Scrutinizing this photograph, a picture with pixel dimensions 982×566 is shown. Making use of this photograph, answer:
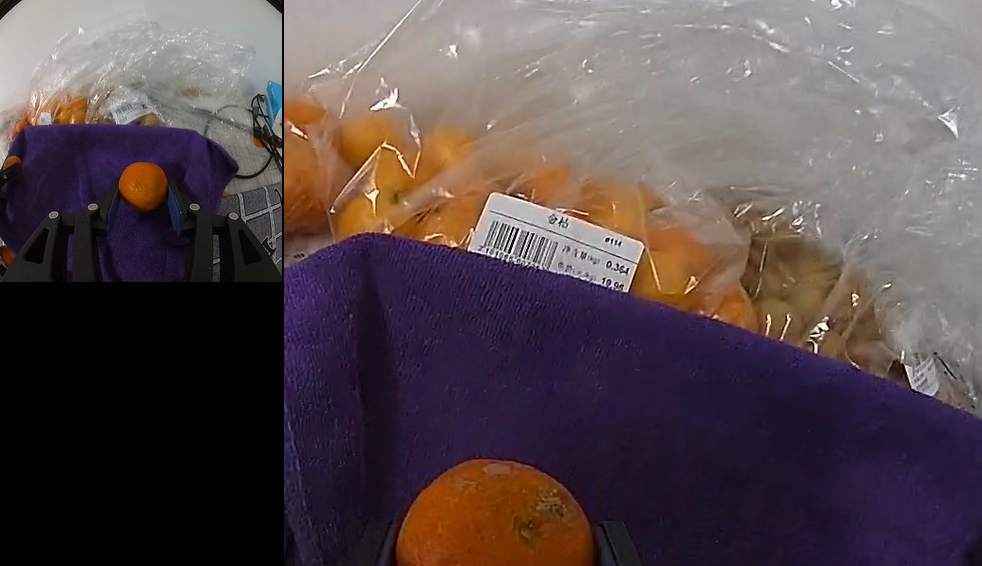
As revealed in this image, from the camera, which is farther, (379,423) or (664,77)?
(664,77)

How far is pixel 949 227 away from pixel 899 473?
0.133 metres

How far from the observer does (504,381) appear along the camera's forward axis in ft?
0.536

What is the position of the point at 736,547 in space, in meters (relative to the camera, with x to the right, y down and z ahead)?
(0.035, 0.078, 0.162)

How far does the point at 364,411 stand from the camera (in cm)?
13.2

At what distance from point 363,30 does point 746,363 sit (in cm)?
21.7

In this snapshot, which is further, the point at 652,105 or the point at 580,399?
the point at 652,105

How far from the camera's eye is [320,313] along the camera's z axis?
0.129 m

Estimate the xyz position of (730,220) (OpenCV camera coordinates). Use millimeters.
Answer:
(42, -27, 246)

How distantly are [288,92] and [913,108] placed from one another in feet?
1.031

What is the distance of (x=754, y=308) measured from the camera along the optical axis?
239 millimetres

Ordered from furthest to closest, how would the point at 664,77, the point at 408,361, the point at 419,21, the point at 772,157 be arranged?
1. the point at 772,157
2. the point at 664,77
3. the point at 419,21
4. the point at 408,361

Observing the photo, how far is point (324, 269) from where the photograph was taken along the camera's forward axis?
14.0 cm

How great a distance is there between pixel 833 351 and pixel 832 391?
0.098 ft

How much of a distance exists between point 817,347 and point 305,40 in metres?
0.261

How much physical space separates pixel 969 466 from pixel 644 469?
158 millimetres

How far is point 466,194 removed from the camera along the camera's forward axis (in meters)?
0.195

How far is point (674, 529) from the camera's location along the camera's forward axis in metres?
0.158

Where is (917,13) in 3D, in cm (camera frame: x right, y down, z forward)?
(16.3, -15.2, 26.9)

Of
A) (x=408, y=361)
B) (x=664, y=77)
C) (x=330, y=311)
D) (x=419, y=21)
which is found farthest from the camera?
(x=664, y=77)

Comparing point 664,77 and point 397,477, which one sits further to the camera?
point 664,77

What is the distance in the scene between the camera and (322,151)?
18.6 cm

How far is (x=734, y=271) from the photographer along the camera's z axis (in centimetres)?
22.9
